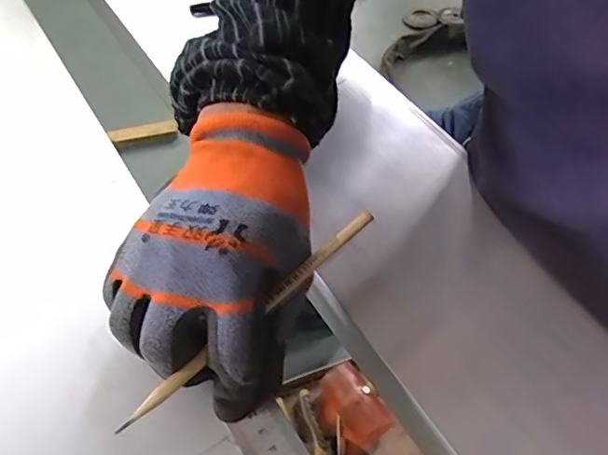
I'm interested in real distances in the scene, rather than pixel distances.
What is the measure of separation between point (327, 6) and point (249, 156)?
12.6cm

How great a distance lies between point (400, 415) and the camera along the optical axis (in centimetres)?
31.9

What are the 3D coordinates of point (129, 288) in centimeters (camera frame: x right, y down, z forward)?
(-8.7, 3.0, 26.9)

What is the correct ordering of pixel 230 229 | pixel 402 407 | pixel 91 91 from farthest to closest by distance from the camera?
pixel 91 91
pixel 402 407
pixel 230 229

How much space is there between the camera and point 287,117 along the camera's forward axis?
0.306 meters

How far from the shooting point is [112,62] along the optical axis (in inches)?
42.99

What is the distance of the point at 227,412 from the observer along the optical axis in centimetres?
28.0

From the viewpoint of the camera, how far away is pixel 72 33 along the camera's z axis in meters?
0.928

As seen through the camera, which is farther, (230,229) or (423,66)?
(423,66)

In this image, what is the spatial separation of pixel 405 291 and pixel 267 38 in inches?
6.90

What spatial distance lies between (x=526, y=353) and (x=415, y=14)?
1345 mm

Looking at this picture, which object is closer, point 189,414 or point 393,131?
point 189,414

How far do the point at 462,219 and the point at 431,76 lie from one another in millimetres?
1095

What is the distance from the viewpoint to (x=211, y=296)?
25.1 cm

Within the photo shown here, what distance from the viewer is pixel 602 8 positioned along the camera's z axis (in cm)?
20.7

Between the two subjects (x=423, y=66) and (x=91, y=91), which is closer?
(x=91, y=91)

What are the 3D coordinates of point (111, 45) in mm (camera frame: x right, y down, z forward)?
(-374, -354, 1049)

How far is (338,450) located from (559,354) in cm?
50.7

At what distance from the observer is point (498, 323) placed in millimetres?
321

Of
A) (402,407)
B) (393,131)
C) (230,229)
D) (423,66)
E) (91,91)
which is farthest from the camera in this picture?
(423,66)

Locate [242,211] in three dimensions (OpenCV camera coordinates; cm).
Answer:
(-3.0, -0.8, 26.3)

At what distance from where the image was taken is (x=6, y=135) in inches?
23.49

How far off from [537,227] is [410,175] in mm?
213
